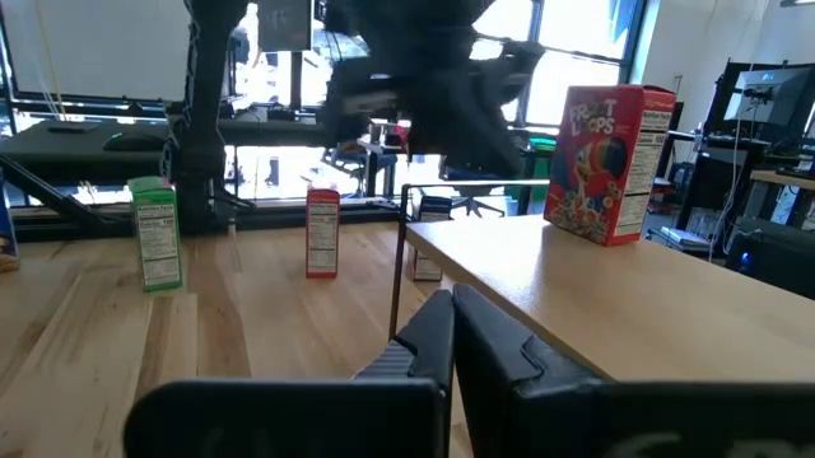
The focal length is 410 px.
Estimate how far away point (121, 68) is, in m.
3.218
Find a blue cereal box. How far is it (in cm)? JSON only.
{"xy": [9, 260], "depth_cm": 50.1}
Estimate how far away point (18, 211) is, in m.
0.643
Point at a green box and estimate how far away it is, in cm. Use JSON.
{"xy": [150, 190], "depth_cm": 45.9}
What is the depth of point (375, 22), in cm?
28.8
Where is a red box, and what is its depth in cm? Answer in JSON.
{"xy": [615, 122], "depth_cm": 30.9}
